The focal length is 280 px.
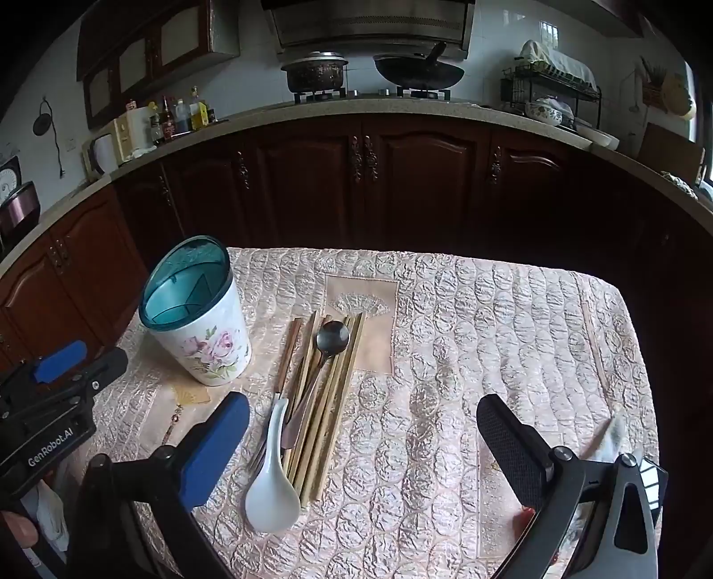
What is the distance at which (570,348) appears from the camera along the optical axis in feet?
0.961

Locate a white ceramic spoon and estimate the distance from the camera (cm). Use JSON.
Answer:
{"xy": [272, 486], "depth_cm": 21.0}

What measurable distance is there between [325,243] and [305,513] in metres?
0.923

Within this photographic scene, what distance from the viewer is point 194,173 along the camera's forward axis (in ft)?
2.637

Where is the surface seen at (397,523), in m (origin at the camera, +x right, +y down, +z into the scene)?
(0.031, 0.179, 0.183)

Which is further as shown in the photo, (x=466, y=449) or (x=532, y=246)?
(x=532, y=246)

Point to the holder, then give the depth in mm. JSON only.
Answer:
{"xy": [198, 328], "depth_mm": 228}

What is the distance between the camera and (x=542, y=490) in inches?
1.99

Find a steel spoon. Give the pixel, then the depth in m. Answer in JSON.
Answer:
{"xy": [332, 336], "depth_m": 0.314}

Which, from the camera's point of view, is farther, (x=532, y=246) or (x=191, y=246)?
(x=532, y=246)

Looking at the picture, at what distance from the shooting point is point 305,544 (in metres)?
0.169

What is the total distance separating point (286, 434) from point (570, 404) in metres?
0.321

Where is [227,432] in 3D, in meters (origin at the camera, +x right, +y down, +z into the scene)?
(-0.050, 0.043, 0.086)

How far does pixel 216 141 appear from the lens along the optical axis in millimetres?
719

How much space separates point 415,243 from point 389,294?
65.2 centimetres

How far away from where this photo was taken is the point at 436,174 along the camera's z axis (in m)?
0.770

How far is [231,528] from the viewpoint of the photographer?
17.4cm

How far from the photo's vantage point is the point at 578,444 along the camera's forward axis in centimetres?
20.3

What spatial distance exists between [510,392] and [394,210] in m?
0.751

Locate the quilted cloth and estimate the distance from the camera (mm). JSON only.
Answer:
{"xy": [446, 356], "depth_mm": 312}

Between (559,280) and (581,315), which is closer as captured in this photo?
(581,315)
